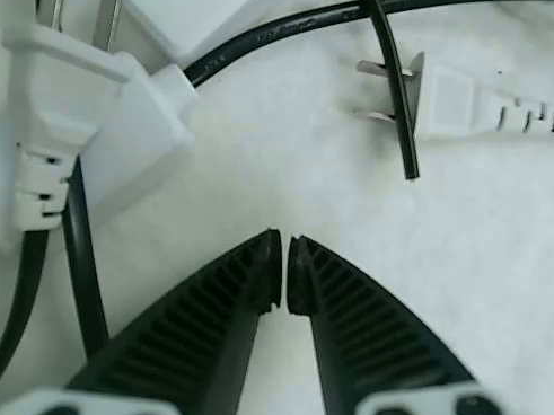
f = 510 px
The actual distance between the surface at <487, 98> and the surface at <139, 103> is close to 8 cm.
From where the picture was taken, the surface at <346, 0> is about 14 cm away.
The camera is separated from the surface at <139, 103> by 12 cm.
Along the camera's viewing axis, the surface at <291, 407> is 13 cm out.
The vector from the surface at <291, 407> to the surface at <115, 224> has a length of 6 cm.
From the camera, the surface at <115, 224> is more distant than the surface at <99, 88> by 3 cm.
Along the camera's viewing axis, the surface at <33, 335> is 13 cm out.
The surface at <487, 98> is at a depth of 13 cm.
